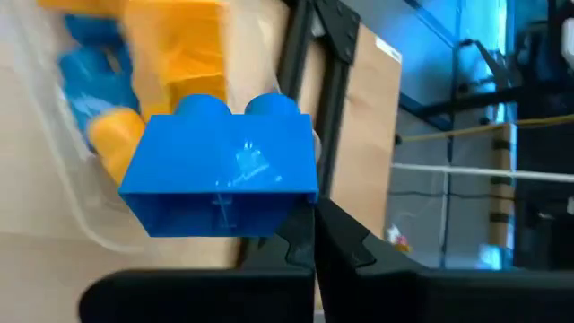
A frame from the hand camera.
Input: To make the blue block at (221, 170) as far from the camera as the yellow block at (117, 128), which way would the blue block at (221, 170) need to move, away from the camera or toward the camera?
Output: Away from the camera
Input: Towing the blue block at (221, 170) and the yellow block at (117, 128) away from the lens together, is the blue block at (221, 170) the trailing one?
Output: Yes
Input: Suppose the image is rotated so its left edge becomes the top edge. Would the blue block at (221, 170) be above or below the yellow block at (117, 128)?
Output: Below
